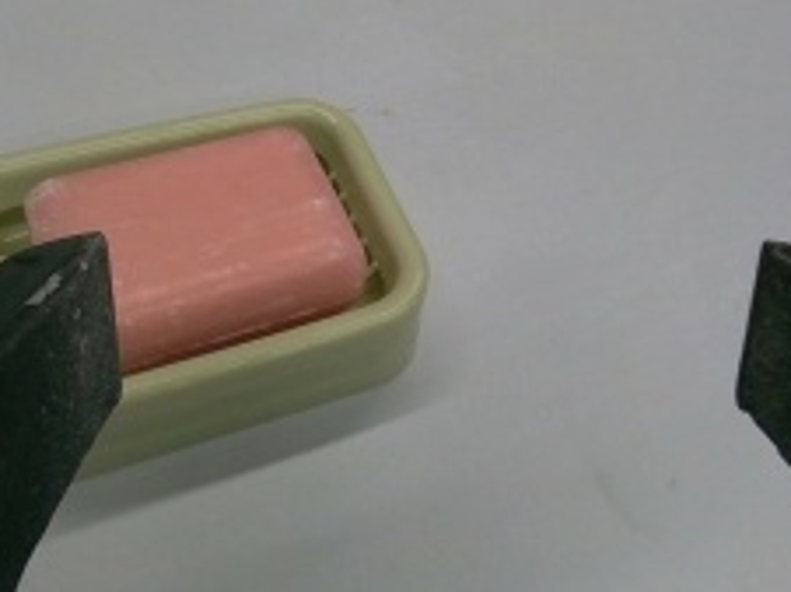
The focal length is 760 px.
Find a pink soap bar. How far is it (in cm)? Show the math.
Position in the image: (215, 215)
Edge pixels: (171, 151), (226, 343)
Size in pixels = √((226 − 171)² + (343 − 151)²) = 200 px
Actual size ≈ 5.2 cm
Depth = focal length × actual size ÷ size in pixels = 760 × 5.2 ÷ 200 = 19.8 cm
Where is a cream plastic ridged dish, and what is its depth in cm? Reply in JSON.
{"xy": [285, 373], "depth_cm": 19.1}
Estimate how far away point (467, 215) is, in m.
0.257
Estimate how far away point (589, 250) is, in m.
0.253
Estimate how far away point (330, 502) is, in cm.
19.6
